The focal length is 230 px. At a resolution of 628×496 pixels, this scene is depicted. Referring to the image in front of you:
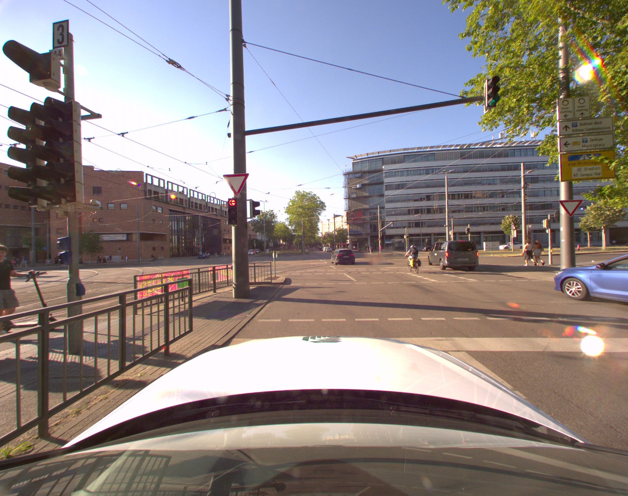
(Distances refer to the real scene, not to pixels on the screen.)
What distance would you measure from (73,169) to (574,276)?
453 inches

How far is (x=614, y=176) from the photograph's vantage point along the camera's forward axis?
38.9ft

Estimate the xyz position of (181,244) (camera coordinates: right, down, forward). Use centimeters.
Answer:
(-3707, -53, 6372)

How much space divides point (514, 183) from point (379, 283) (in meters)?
67.3

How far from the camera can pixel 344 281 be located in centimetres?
1084

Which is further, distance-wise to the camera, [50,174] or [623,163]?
[623,163]

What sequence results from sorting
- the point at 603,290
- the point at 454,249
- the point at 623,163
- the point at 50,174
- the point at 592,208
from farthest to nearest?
the point at 592,208 → the point at 454,249 → the point at 623,163 → the point at 603,290 → the point at 50,174

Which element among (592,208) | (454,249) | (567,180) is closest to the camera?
(567,180)

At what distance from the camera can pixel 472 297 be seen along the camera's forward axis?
7021mm

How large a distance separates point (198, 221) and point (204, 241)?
11.0 meters

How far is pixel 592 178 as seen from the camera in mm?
9946

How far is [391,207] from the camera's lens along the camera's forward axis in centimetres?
5981

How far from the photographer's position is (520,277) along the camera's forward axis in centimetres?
1134

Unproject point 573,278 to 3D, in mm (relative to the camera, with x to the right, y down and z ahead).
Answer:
(7164, 899, 6611)

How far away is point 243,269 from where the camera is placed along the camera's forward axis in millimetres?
7537

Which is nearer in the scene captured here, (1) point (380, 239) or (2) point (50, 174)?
(2) point (50, 174)

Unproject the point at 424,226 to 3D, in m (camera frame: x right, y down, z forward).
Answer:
(26.56, -4.95, 58.60)

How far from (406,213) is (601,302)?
2192 inches

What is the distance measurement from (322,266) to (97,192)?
60452 mm

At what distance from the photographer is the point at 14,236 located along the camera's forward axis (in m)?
51.6

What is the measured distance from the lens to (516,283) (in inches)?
362

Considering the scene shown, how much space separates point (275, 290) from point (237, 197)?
11.6 feet

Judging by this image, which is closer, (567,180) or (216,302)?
(216,302)
